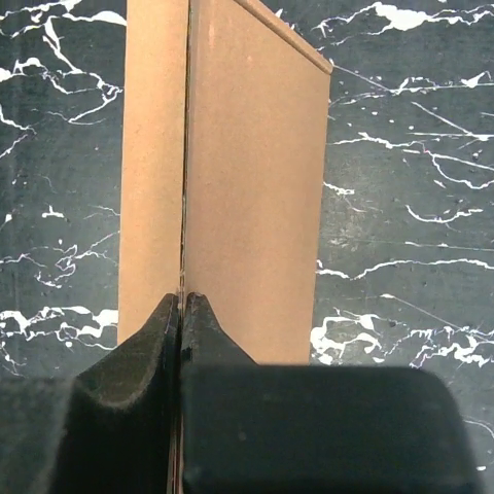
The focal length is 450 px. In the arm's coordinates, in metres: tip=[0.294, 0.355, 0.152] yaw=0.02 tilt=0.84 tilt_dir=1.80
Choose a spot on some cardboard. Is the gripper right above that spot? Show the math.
Cardboard: at (243, 225)
Going straight down, the gripper lands at: (238, 267)
Offset right in the image: about 0.016 m
Offset up in the image: about 0.026 m
Image right, in the arm's axes = (cos(yaw), sin(yaw)) = (cos(0.02), sin(0.02)) = (1.000, 0.020)
Image up, in the arm's axes = (-sin(yaw), cos(yaw)) = (-0.020, 1.000)
Move = offset right * image right + offset up * image up = 0.016 * (1.000, 0.020) + 0.026 * (-0.020, 1.000) = (0.015, 0.026) m
Target = tip + move = (0.294, 0.355) + (0.015, 0.026) = (0.309, 0.381) m
Length of the move = sqrt(0.015^2 + 0.026^2) = 0.030 m
Lined up (within 0.02 m)? 0.030 >= 0.02, so no
